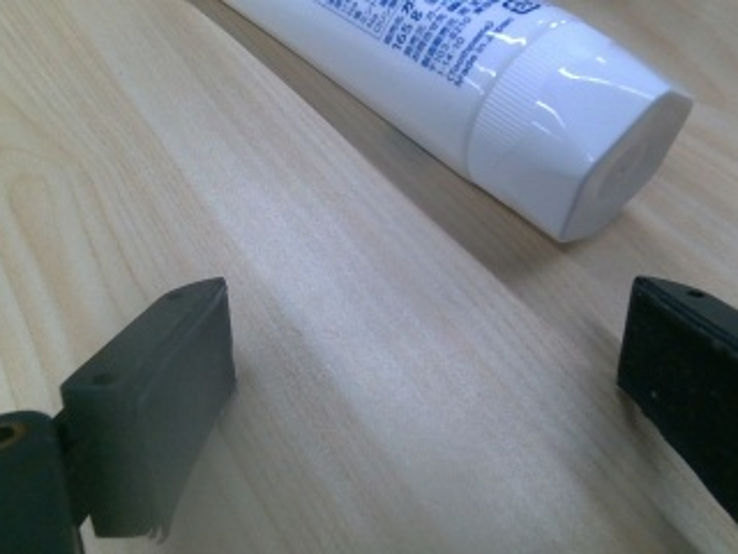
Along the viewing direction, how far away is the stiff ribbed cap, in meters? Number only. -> 0.094
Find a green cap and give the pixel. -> Not visible
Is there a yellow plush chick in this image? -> No
